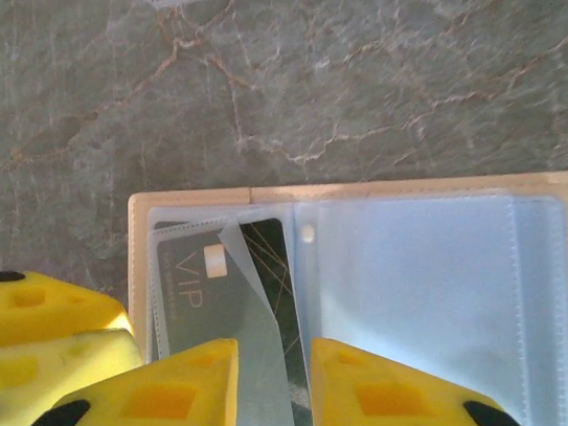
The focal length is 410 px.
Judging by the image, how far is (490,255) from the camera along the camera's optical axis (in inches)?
4.23

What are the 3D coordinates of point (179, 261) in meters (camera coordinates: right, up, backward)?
(-0.040, -0.018, -0.156)

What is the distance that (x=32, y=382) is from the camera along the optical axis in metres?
0.092

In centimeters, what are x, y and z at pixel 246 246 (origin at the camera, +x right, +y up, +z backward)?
(-1.3, -1.1, -14.1)

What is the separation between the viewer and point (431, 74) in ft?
0.390

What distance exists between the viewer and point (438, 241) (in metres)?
0.113

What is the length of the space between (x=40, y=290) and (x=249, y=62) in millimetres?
104

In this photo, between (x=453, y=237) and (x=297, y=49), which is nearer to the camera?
(x=453, y=237)

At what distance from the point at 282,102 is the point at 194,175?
1.84 inches

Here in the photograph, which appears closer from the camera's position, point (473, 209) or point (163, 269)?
point (473, 209)

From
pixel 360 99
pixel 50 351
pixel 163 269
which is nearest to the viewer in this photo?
pixel 50 351

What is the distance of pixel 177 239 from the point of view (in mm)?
158

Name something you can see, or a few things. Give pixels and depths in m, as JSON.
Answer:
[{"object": "beige card holder", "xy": [354, 192], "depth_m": 0.129}, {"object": "dark credit card", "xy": [186, 286], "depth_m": 0.153}]

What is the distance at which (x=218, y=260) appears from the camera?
14.6cm

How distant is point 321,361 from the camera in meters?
0.078

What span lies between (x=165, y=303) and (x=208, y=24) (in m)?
0.110

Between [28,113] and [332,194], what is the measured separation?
18.2 cm

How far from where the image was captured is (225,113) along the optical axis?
0.504 feet
